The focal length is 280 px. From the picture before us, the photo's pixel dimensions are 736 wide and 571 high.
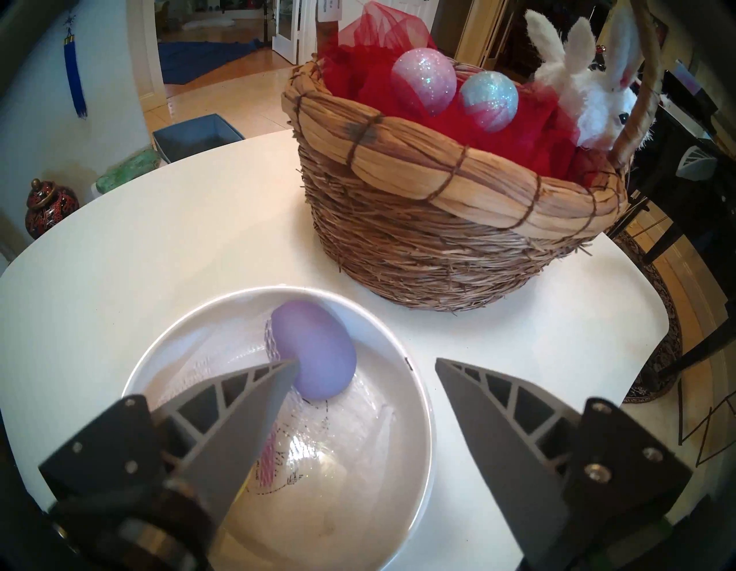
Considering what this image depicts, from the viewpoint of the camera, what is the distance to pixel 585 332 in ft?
0.763

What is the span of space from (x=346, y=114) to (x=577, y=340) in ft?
0.833

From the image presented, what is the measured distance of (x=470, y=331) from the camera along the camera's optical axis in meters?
0.215

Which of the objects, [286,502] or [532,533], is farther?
[286,502]

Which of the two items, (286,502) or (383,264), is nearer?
(286,502)

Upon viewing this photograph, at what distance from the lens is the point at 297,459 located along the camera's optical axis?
136 millimetres

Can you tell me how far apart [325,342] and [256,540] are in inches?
3.94

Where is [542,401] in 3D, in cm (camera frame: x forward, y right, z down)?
(7.0, 4.8, 3.2)

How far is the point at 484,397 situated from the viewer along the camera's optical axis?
0.081 meters

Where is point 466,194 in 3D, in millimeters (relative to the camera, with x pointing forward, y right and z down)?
(112, 40, -37)

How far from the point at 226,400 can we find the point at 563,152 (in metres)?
0.241

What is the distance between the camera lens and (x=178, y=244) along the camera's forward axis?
0.702 ft

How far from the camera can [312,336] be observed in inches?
5.17

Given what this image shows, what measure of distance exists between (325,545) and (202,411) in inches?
3.82

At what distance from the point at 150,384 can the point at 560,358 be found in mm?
277

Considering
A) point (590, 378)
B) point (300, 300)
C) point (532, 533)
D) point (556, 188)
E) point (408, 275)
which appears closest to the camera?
point (532, 533)

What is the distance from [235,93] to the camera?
2139mm

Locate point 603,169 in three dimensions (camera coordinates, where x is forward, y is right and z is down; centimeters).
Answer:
(16.0, 15.6, -7.6)

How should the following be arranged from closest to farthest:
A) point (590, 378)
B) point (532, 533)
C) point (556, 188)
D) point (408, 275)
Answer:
1. point (532, 533)
2. point (556, 188)
3. point (408, 275)
4. point (590, 378)

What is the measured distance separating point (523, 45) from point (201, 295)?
17.530 feet

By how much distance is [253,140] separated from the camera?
0.318 metres

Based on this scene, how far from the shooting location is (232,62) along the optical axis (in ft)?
8.676

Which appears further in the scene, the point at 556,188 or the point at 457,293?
the point at 457,293
